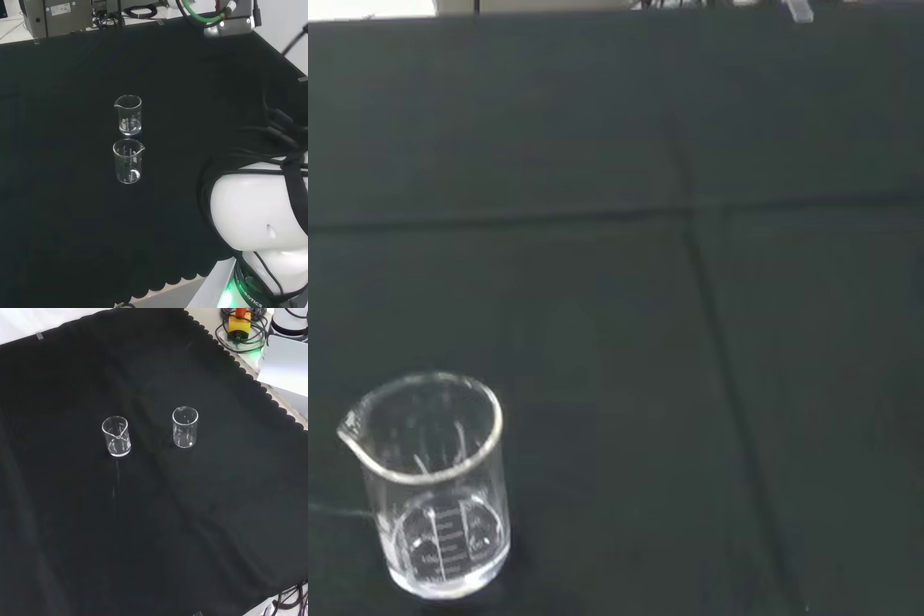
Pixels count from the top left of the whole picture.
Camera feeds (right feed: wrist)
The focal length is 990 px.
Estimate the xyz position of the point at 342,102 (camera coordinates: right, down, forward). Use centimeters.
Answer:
(-23.1, -17.4, 84.8)

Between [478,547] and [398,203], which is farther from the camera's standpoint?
[398,203]

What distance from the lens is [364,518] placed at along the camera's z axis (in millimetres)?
527

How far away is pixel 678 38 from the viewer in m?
0.936

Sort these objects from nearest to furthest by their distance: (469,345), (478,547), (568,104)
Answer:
(478,547), (469,345), (568,104)

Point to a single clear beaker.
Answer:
[431, 487]

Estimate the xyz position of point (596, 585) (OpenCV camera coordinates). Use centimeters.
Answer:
(-1.0, 13.9, 49.7)

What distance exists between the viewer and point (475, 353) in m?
0.621

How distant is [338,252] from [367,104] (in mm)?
198

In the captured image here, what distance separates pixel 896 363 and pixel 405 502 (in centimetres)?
32.0

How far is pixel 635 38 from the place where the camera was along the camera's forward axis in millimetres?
935

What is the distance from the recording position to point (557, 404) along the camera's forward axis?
1.933 feet

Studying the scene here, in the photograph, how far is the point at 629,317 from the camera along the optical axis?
646 millimetres

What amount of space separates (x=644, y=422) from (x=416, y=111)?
392 mm

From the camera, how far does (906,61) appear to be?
0.906m

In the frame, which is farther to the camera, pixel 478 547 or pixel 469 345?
pixel 469 345

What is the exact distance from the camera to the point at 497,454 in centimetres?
46.4

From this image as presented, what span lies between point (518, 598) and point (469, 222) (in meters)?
0.315
